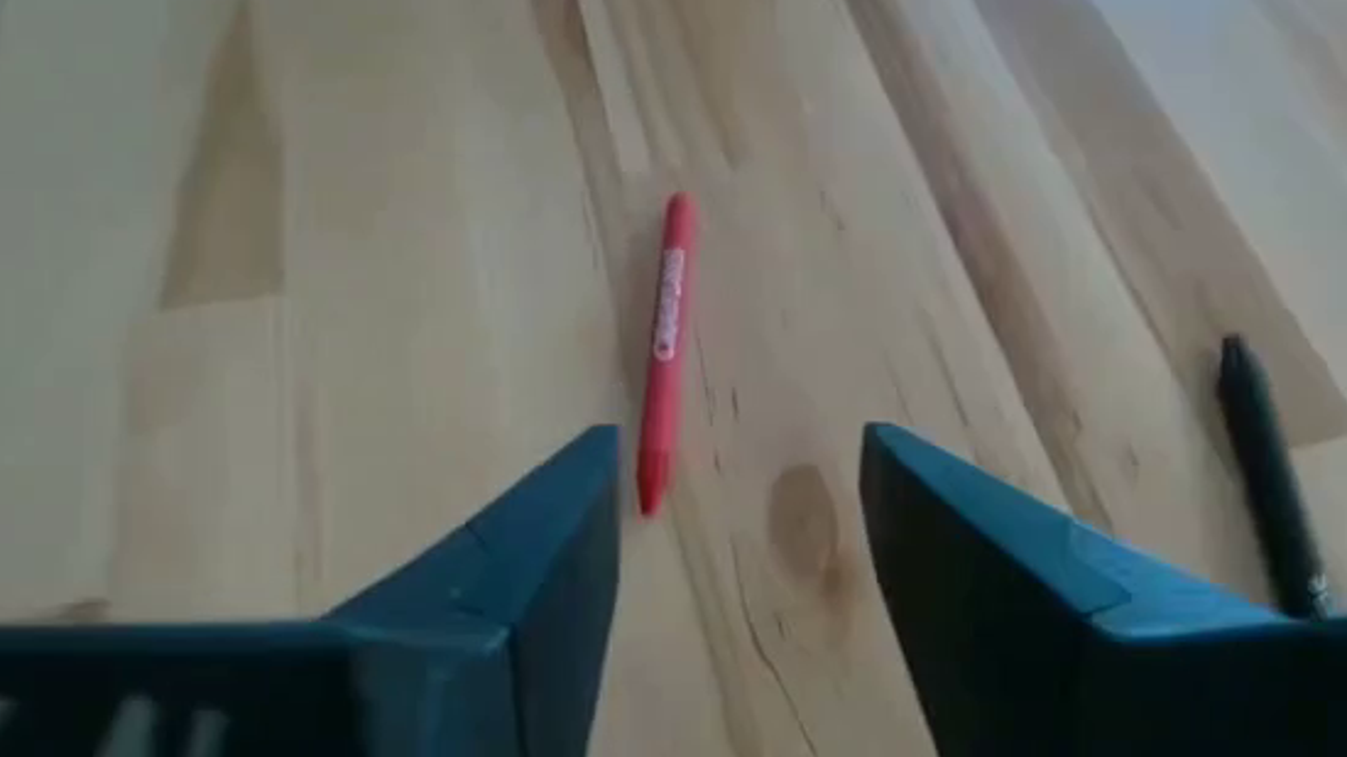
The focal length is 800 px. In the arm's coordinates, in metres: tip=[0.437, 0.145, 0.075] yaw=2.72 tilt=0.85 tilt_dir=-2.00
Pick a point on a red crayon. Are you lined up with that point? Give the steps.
Red crayon: pixel (662, 344)
Going straight down, the gripper lands at: (716, 567)
Offset right in the picture ≈ -0.012 m
Offset up in the picture ≈ 0.052 m
Picture right, in the arm's axes = (cos(yaw), sin(yaw)) = (cos(2.72), sin(2.72)) = (-0.912, 0.409)
Picture up, in the arm's axes = (-sin(yaw), cos(yaw)) = (-0.409, -0.912)
Move = offset right × picture right + offset up × picture up = -0.012 × (-0.912, 0.409) + 0.052 × (-0.409, -0.912) = (-0.010, -0.052) m
Goal = tip + move = (0.437, 0.145) + (-0.010, -0.052) = (0.427, 0.093) m
Distance to move = √((-0.010)² + (-0.052)²) = 0.053 m
Lined up (within 0.02 m)? 0.053 ≥ 0.02, so no
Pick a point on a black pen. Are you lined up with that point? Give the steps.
Black pen: pixel (1269, 474)
Going straight down, the gripper lands at: (716, 567)
Offset right in the picture ≈ 0.136 m
Offset up in the picture ≈ 0.022 m
Picture right, in the arm's axes = (cos(yaw), sin(yaw)) = (cos(2.72), sin(2.72)) = (-0.912, 0.409)
Picture up, in the arm's axes = (-sin(yaw), cos(yaw)) = (-0.409, -0.912)
Move = offset right × picture right + offset up × picture up = 0.136 × (-0.912, 0.409) + 0.022 × (-0.409, -0.912) = (-0.133, 0.036) m
Goal = tip + move = (0.437, 0.145) + (-0.133, 0.036) = (0.304, 0.181) m
Distance to move = √((-0.133)² + 0.036²) = 0.138 m
Lined up (within 0.02 m)? 0.138 ≥ 0.02, so no
